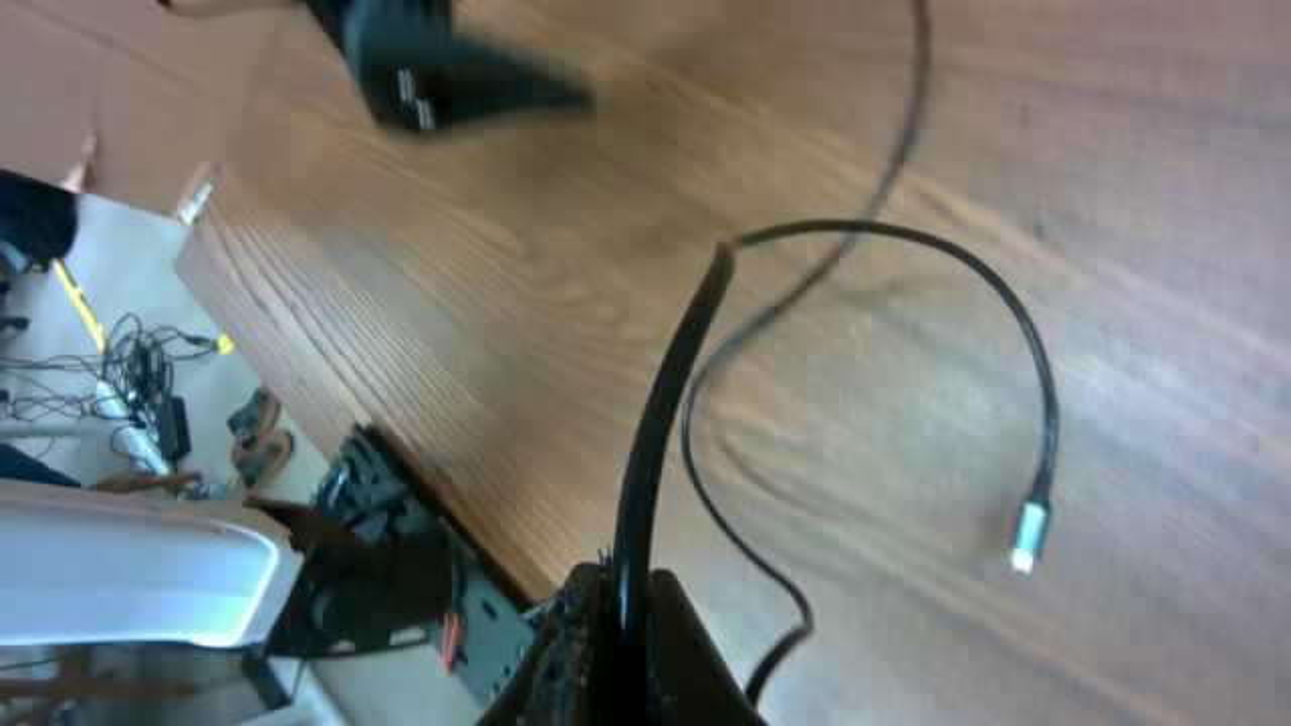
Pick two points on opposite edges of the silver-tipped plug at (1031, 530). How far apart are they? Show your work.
Physical size ≈ 3.6 cm
Edges: (1022, 571), (1038, 500)
Size in the image = √((1038 − 1022)² + (571 − 500)²) = 73 px
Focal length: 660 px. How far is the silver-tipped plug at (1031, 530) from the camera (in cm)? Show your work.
Distance from the camera = focal length × physical size ÷ size in the image = 660 × 3.6 ÷ 73 = 32.5 cm
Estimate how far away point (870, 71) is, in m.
0.393
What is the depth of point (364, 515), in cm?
50.5
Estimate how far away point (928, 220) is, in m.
0.367
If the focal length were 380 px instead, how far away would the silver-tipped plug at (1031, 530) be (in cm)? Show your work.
Distance from the camera = focal length × physical size ÷ size in the image = 380 × 3.6 ÷ 73 = 18.7 cm
